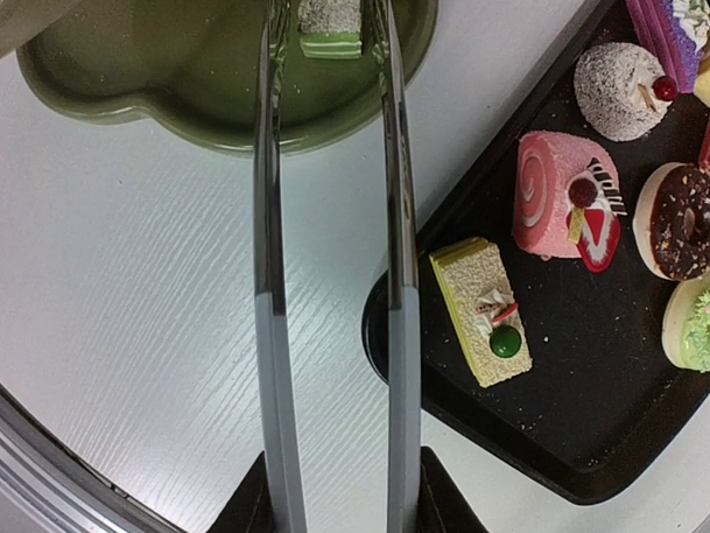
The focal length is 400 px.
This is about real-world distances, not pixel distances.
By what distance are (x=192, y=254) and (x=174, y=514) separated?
20.1 centimetres

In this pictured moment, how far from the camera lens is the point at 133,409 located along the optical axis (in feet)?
0.716

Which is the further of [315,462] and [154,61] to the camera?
[315,462]

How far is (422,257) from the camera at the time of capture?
19.8cm

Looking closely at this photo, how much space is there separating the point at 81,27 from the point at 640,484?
0.514 metres

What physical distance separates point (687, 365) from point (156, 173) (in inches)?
13.16

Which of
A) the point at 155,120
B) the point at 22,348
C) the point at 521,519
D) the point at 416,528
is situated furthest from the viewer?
the point at 521,519

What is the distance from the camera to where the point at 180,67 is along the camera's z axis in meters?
0.174

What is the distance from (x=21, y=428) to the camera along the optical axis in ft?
0.732

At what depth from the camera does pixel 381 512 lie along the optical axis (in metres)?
0.235

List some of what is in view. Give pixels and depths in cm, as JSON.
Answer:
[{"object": "green cake", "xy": [331, 16], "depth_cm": 13.9}, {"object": "stand", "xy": [218, 112], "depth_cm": 17.7}]

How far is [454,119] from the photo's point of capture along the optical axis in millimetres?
186

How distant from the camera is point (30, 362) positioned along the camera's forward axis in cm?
21.3

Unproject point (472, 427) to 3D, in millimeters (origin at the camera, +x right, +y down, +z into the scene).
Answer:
(63, 86, 196)

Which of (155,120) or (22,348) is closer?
(155,120)

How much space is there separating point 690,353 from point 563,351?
0.088m

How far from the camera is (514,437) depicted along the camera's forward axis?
8.47 inches

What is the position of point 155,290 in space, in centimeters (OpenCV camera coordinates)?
(-11.0, 1.4, 20.2)
